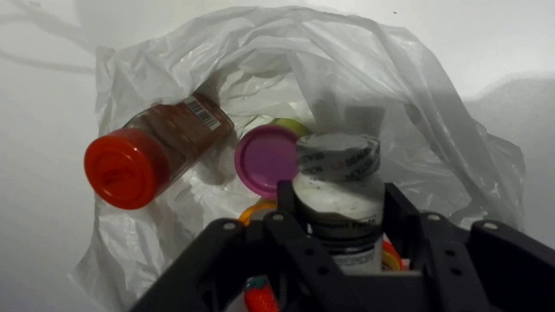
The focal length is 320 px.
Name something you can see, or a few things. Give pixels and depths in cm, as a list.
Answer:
- white bottle (340, 199): 13.9 cm
- plastic bag (142, 67): 21.1 cm

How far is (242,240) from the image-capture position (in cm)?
11.6

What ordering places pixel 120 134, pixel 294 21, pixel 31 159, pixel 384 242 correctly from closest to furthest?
pixel 120 134 < pixel 294 21 < pixel 384 242 < pixel 31 159

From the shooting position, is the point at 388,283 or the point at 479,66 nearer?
the point at 388,283

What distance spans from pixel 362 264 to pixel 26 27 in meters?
0.33

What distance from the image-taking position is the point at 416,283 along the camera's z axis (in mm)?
92

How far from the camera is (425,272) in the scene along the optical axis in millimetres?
98

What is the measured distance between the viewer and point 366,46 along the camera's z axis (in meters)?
0.19

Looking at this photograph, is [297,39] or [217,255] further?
[297,39]

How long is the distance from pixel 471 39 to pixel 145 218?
24.8cm

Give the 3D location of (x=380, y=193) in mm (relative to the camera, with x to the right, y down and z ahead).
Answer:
(46, 16, 145)

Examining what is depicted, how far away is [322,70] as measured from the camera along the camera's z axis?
0.19 m

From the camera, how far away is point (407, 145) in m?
0.21

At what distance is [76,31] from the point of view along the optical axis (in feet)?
0.87

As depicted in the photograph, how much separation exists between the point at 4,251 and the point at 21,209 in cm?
8.9

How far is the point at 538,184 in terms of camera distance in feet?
0.74

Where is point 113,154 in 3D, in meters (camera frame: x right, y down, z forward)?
(-0.086, -0.002, 0.166)

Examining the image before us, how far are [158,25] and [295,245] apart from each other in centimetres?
22.0
